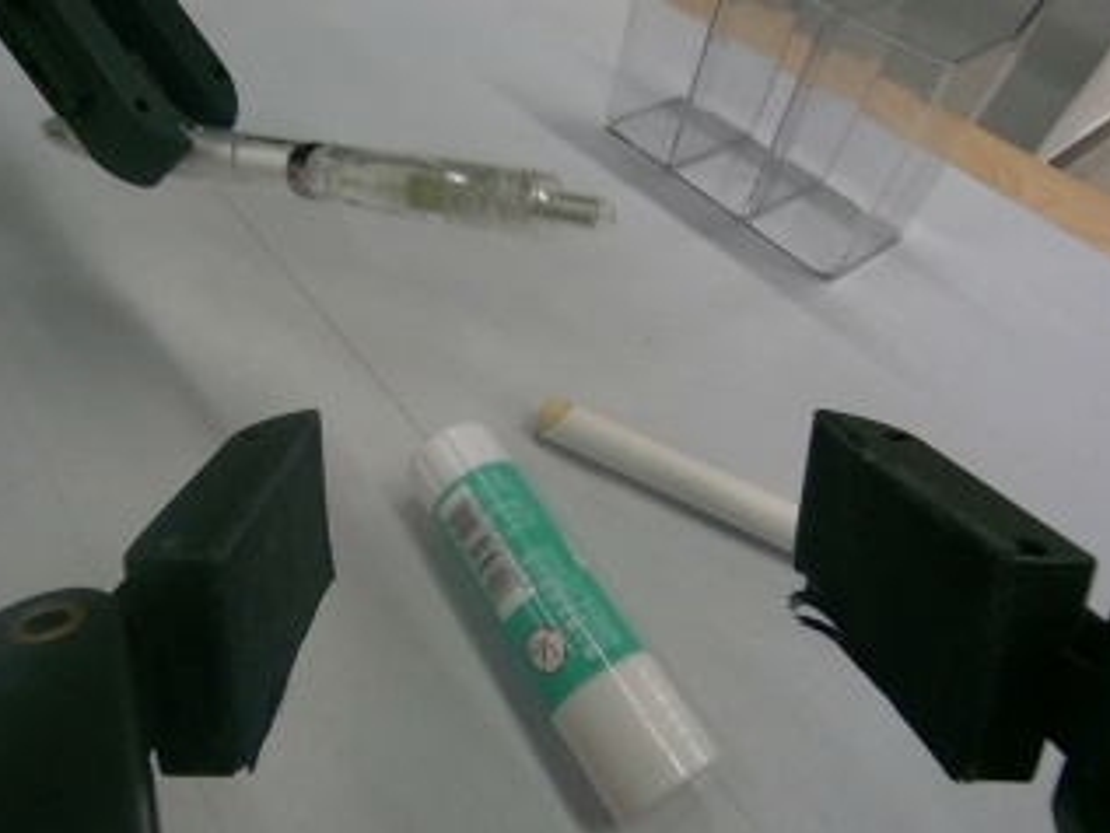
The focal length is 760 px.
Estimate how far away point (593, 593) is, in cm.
16.9
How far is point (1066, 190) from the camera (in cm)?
39.4
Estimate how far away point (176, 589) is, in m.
0.065
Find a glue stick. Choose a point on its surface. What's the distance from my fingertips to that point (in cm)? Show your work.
Where the fingertips would meet: pixel (556, 463), depth: about 11.2 cm
Glue stick: pixel (562, 617), depth: about 16.4 cm
Forward = object depth - fingertip depth = 16.4 - 11.2 = 5.2 cm
Right of the fingertips: about 0.5 cm
Down from the fingertips: about 3.6 cm
Straight-line distance = sqrt(forward^2 + right^2 + down^2) = sqrt(5.2^2 + 0.5^2 + 3.6^2) = 6.3 cm
